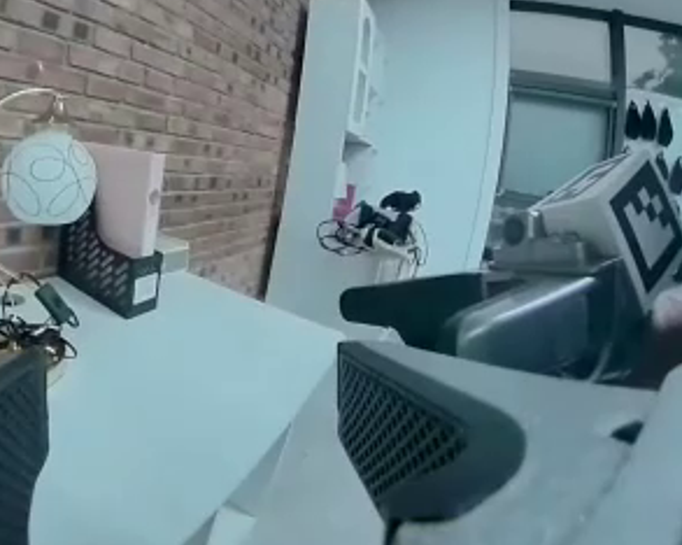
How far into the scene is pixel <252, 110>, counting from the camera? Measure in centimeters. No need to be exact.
127 centimeters

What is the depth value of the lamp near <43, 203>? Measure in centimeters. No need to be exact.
30 centimeters

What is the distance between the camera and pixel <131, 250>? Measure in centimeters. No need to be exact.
58 centimeters

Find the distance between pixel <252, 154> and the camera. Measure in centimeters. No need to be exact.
138 centimeters

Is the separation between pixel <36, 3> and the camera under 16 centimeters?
no

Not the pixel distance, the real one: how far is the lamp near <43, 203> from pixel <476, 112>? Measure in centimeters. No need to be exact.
268 centimeters

